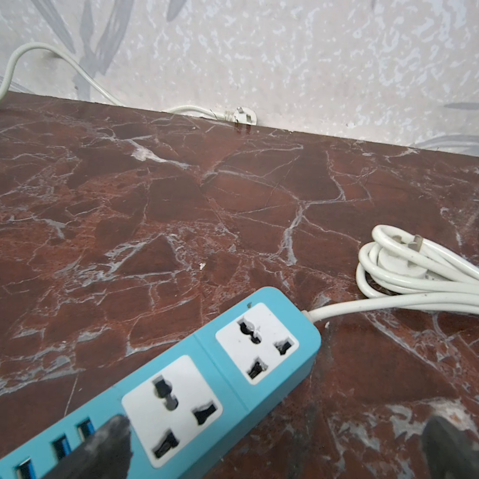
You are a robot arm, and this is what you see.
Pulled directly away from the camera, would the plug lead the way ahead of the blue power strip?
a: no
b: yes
b
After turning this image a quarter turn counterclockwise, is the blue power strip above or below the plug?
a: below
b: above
a
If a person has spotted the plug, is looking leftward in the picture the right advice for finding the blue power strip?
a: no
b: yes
b
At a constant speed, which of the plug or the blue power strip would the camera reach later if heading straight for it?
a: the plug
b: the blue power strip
a
